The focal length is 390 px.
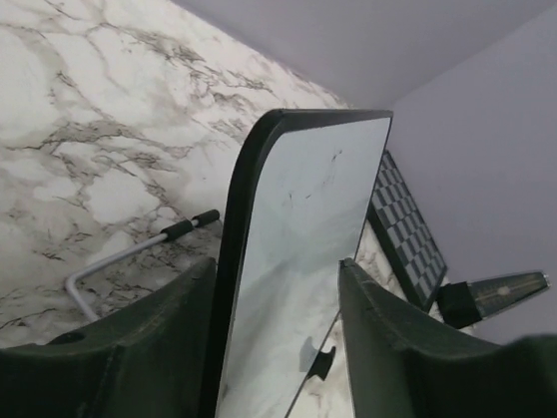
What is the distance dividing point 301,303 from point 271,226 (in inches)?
3.73

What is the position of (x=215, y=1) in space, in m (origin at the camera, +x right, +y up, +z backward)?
(-0.080, 0.262, -0.500)

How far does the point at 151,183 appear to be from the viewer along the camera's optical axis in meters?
0.31

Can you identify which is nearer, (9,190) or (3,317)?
(3,317)

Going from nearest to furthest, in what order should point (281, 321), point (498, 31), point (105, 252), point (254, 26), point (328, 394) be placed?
1. point (281, 321)
2. point (105, 252)
3. point (328, 394)
4. point (254, 26)
5. point (498, 31)

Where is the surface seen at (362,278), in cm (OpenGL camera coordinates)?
(2.5, -2.1, -11.5)

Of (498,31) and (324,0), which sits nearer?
(324,0)

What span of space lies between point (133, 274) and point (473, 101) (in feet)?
3.13

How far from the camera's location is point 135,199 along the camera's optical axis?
28.8 centimetres

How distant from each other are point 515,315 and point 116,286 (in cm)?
96.8

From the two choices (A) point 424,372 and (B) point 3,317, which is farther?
(B) point 3,317

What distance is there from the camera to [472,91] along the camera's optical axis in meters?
0.95

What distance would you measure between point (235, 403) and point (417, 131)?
0.99 metres

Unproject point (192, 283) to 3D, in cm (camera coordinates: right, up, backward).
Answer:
(-2.5, -2.2, -11.3)

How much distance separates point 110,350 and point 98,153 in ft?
0.81

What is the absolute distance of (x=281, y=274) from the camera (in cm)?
16.2

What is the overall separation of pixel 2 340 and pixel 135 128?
186mm

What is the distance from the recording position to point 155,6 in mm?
428

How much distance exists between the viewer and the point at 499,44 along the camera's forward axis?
3.007 feet

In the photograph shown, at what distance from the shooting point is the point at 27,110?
252mm

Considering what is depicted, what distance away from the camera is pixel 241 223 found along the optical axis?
107mm

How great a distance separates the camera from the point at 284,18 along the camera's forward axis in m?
0.58

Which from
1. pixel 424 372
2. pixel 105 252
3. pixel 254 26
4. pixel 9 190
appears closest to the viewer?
pixel 424 372
